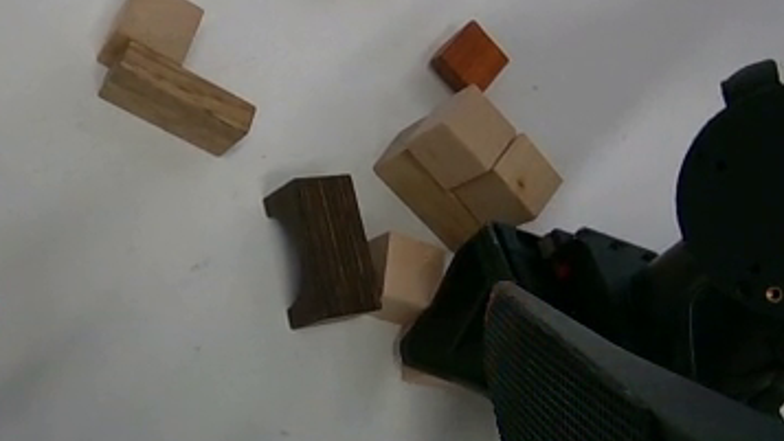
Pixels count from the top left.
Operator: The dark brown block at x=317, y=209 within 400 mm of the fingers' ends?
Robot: yep
